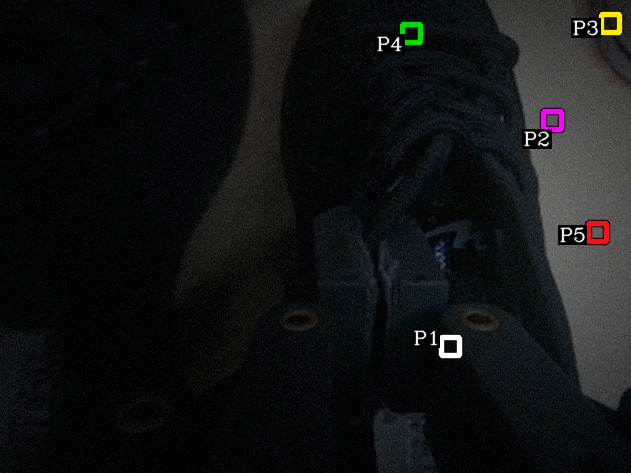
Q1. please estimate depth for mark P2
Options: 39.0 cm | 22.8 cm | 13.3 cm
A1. 22.8 cm

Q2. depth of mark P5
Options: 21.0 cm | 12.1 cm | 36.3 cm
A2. 21.0 cm

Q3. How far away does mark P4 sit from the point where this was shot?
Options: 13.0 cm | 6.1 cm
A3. 13.0 cm

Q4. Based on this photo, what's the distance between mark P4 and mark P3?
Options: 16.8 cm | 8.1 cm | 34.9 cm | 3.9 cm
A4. 16.8 cm

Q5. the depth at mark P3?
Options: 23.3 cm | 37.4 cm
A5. 23.3 cm

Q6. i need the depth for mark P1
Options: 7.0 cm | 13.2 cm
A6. 7.0 cm

